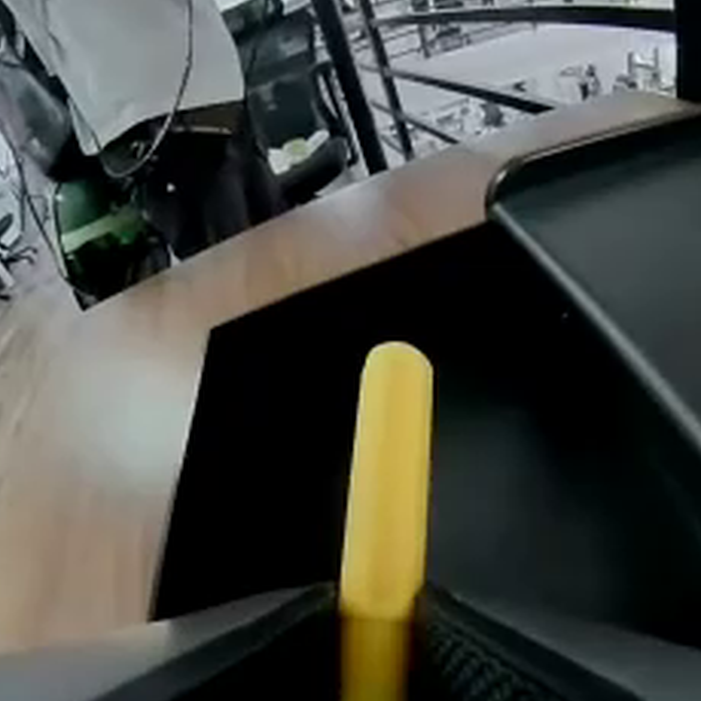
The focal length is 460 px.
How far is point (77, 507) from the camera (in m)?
0.21
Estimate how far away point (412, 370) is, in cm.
11.1
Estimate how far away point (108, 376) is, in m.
0.29
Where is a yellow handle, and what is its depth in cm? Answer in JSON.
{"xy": [385, 516], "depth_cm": 10.1}
